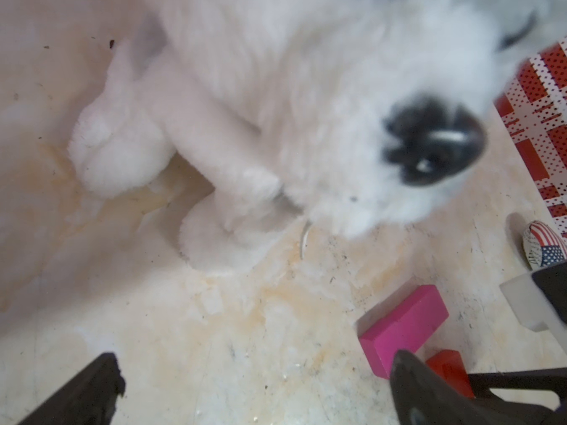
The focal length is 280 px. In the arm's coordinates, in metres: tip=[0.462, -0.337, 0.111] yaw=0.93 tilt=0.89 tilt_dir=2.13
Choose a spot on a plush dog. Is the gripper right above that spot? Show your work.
Plush dog: pixel (317, 75)
Where the gripper would land: (192, 342)
Error right in the picture ≈ -0.016 m (measured parallel to the ground, though from here the point appears right of the landing spot)
Error up in the picture ≈ 0.053 m
Picture right, in the arm's axes = (cos(yaw), sin(yaw)) = (cos(0.93), sin(0.93)) = (0.598, 0.802)
Picture up, in the arm's axes = (-sin(yaw), cos(yaw)) = (-0.802, 0.598)
Move = error right × picture right + error up × picture up = -0.016 × (0.598, 0.802) + 0.053 × (-0.802, 0.598) = (-0.052, 0.019) m
New position = tip + move = (0.462, -0.337) + (-0.052, 0.019) = (0.410, -0.318) m
Distance to move = √((-0.052)² + 0.019²) = 0.055 m
Lined up (within 0.02 m)? 0.055 ≥ 0.02, so no
